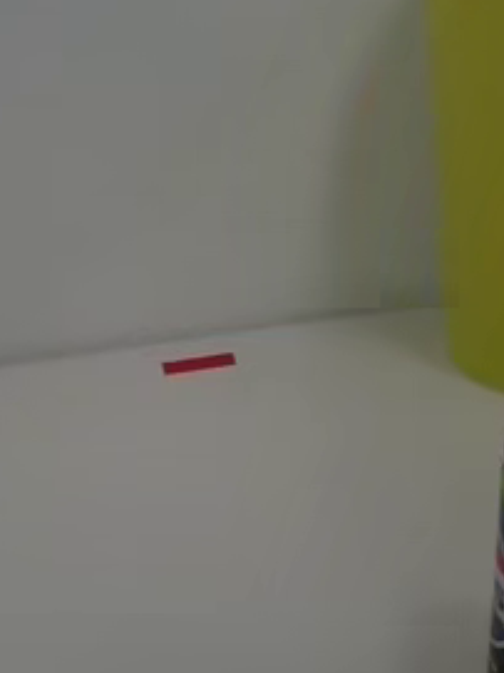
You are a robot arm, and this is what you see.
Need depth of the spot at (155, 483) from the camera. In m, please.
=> 0.501 m.
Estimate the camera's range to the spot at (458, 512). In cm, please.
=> 45.4 cm.
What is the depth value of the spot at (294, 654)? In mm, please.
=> 369 mm.
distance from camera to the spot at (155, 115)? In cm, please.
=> 60.8 cm.
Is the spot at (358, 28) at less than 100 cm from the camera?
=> Yes.
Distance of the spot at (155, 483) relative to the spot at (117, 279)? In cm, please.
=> 18.8 cm.
